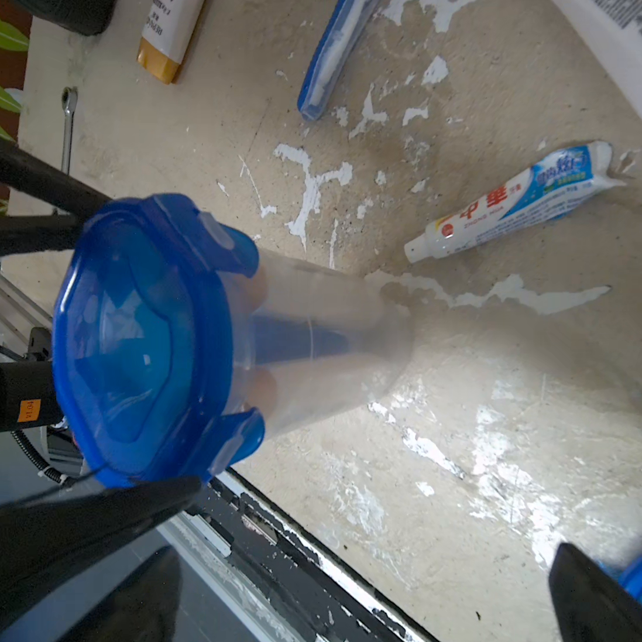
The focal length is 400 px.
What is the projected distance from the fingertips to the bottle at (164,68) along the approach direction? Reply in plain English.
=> Moving straight along its axis, the tool tip reaches the level of the bottle at (164,68) after 31.8 centimetres.
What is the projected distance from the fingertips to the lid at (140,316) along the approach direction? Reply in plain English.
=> Moving straight along its axis, the tool tip reaches the level of the lid at (140,316) after 4.2 centimetres.
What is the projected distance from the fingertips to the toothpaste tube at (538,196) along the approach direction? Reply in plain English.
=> Moving straight along its axis, the tool tip reaches the level of the toothpaste tube at (538,196) after 13.1 centimetres.
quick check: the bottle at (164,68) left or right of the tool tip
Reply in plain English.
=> To center on the bottle at (164,68), the arm must translate left.
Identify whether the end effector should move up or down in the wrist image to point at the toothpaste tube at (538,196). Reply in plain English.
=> In the wrist camera image, pointing straight at the toothpaste tube at (538,196) requires the gripper to move up.
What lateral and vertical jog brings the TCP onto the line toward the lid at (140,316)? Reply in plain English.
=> For a straight-on approach to the lid at (140,316), shift the end effector 6.5 centimetres to the left and 4.3 centimetres up.
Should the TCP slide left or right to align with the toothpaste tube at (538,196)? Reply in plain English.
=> The toothpaste tube at (538,196) is positioned to the gripper's right.
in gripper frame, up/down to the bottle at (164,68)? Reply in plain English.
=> On the wrist cam picture, the bottle at (164,68) is away from where the fingers aim, vertically, by 13.1 centimetres up.
